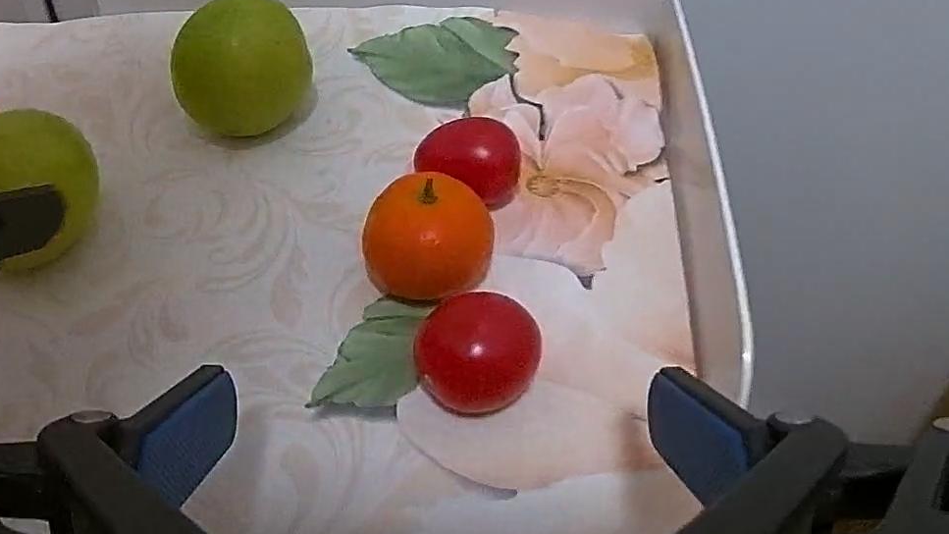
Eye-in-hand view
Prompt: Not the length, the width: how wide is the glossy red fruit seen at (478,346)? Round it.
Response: 3 cm

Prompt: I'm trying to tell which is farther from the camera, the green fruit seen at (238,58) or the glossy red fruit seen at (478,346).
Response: The green fruit

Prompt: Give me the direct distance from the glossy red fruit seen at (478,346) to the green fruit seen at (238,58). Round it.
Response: 14 cm

